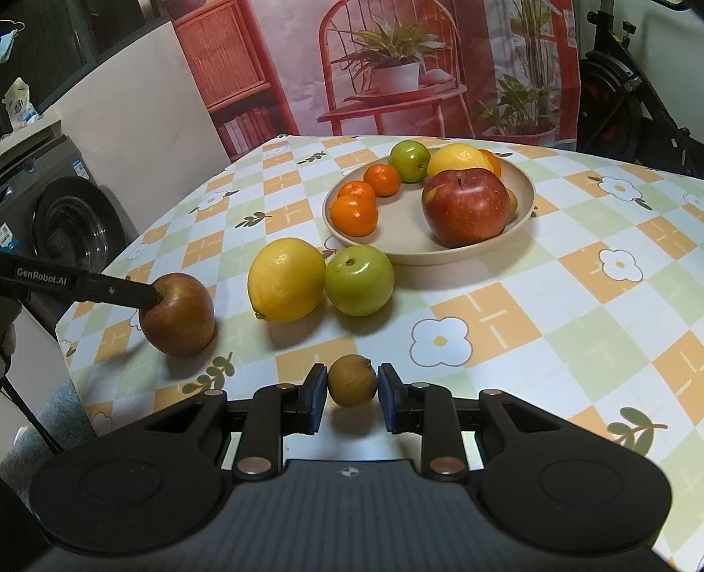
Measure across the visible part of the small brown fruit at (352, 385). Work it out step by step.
True size ≈ 2.2 cm
Edges: (347, 355), (356, 406)
Size in pixels = √((356 − 347)² + (406 − 355)²) = 52 px
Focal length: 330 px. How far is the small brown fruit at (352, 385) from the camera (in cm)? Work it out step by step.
Depth = focal length × true size ÷ size in pixels = 330 × 2.2 ÷ 52 = 14.0 cm
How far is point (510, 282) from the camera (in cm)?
21.5
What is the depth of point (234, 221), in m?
0.397
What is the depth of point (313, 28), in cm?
65.0
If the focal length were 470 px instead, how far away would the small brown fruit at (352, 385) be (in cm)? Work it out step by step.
Depth = focal length × true size ÷ size in pixels = 470 × 2.2 ÷ 52 = 19.9 cm
